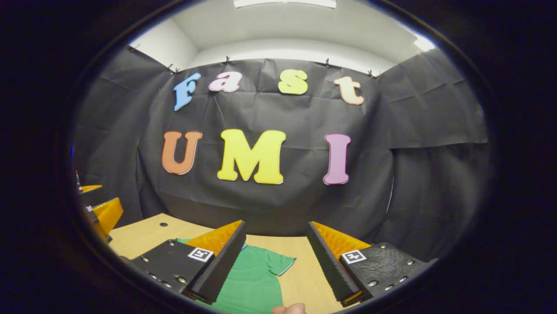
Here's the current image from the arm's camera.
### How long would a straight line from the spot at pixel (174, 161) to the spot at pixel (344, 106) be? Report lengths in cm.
120.8 cm

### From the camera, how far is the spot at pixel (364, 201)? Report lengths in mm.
720 mm

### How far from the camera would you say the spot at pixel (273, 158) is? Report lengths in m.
0.757 m

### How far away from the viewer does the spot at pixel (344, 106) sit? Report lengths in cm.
82.7 cm

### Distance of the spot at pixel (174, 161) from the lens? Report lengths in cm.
72.6 cm

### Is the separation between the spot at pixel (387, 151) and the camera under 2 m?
yes

